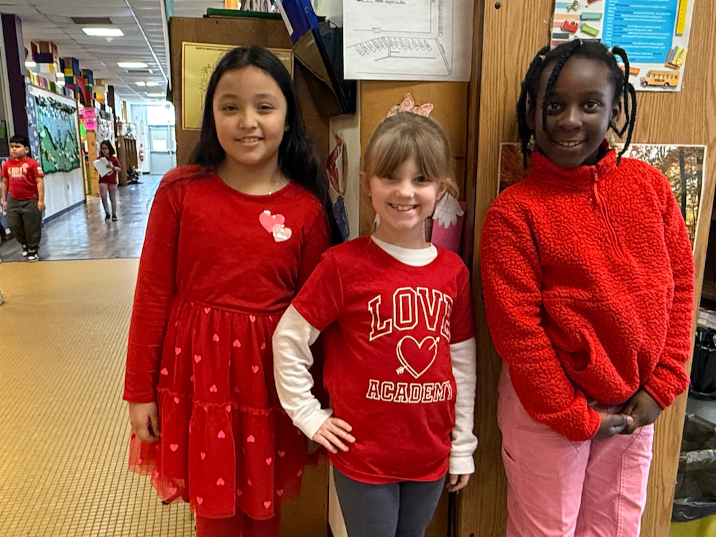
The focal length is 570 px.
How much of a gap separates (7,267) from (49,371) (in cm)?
317

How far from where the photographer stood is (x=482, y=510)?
4.66 feet

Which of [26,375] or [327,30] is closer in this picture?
[327,30]

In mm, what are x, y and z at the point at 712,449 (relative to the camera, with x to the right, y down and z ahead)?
(1089, 558, 1664)

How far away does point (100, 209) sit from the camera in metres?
10.9

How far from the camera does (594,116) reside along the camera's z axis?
1012 mm

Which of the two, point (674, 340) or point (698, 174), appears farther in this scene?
point (698, 174)

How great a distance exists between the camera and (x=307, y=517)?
1708 mm

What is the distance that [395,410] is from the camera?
108cm

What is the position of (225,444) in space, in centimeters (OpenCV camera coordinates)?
(-27, 36, 121)

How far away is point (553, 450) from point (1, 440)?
7.74ft

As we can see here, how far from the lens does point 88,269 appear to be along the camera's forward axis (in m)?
5.76

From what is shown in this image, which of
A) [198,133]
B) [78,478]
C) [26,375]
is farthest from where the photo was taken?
[26,375]

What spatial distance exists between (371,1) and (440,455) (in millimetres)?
943

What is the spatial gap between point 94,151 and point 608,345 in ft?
46.3

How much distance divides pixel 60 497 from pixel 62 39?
31.4 ft

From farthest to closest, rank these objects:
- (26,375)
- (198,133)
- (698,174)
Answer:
(26,375) → (198,133) → (698,174)

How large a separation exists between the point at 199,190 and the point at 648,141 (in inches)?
39.9

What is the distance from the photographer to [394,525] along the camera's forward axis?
1.13 metres

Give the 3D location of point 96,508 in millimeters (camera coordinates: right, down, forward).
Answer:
(-891, 823, 2057)

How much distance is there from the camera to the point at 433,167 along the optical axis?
107cm

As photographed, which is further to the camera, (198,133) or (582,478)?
(198,133)

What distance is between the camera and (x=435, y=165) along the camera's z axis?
107cm
